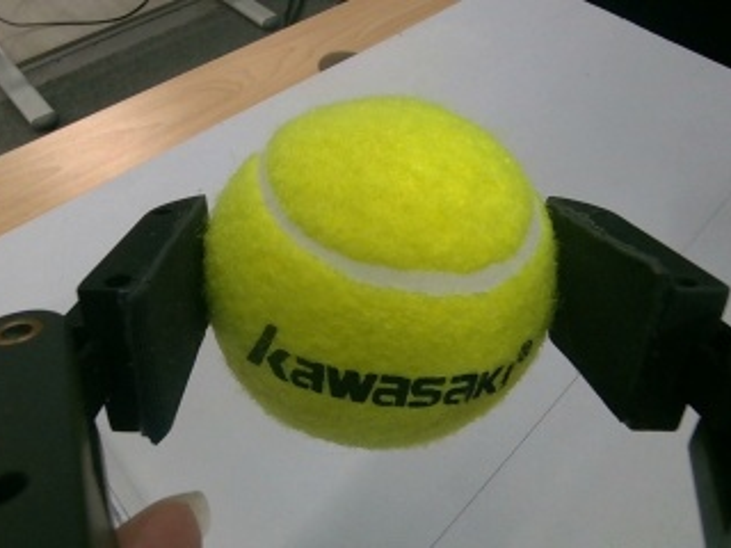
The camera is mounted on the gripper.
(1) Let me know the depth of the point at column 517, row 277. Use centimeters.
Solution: About 8.9 cm.
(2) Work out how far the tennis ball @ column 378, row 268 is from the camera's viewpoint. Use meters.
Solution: About 0.081 m.
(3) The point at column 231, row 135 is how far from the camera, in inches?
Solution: About 14.6 in.
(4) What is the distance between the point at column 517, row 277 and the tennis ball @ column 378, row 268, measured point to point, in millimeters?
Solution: About 26 mm.
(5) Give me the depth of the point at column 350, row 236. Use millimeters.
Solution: About 82 mm.
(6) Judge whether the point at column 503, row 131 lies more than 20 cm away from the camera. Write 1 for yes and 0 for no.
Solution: 1
